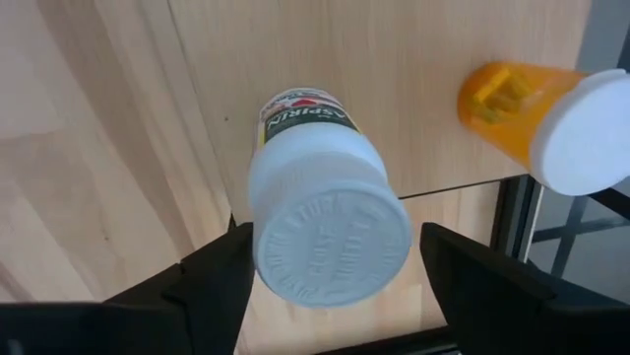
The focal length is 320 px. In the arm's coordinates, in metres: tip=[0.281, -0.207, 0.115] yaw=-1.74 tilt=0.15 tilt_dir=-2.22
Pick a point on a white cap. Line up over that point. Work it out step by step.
White cap: at (585, 136)
Going straight down, the gripper lands at: (344, 234)
Gap right in the picture ≈ 0.092 m
Gap up in the picture ≈ 0.028 m
Picture right, in the arm's axes = (cos(yaw), sin(yaw)) = (cos(-1.74), sin(-1.74)) = (-0.168, -0.986)
Picture up, in the arm's axes = (-sin(yaw), cos(yaw)) = (0.986, -0.168)
Move = gap right × picture right + gap up × picture up = 0.092 × (-0.168, -0.986) + 0.028 × (0.986, -0.168) = (0.012, -0.095) m
Goal = tip + move = (0.281, -0.207) + (0.012, -0.095) = (0.293, -0.302) m
Distance to move = √(0.012² + (-0.095)²) = 0.096 m
Already lined up (within 0.02 m)? 0.096 ≥ 0.02, so no
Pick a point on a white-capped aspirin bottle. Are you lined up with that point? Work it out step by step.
White-capped aspirin bottle: at (315, 187)
Going straight down, the gripper lands at: (344, 234)
Gap right in the picture ≈ -0.013 m
Gap up in the picture ≈ 0.028 m
Picture right, in the arm's axes = (cos(yaw), sin(yaw)) = (cos(-1.74), sin(-1.74)) = (-0.168, -0.986)
Picture up, in the arm's axes = (-sin(yaw), cos(yaw)) = (0.986, -0.168)
Move = gap right × picture right + gap up × picture up = -0.013 × (-0.168, -0.986) + 0.028 × (0.986, -0.168) = (0.030, 0.008) m
Goal = tip + move = (0.281, -0.207) + (0.030, 0.008) = (0.311, -0.199) m
Distance to move = √(0.030² + 0.008²) = 0.031 m
Lined up (within 0.02 m)? 0.031 ≥ 0.02, so no
